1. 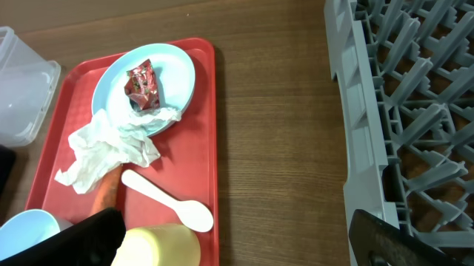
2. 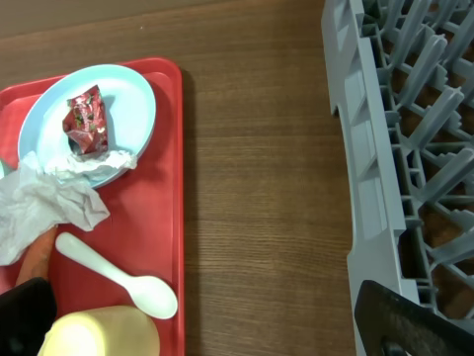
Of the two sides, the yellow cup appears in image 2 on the left.
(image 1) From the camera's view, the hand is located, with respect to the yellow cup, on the right.
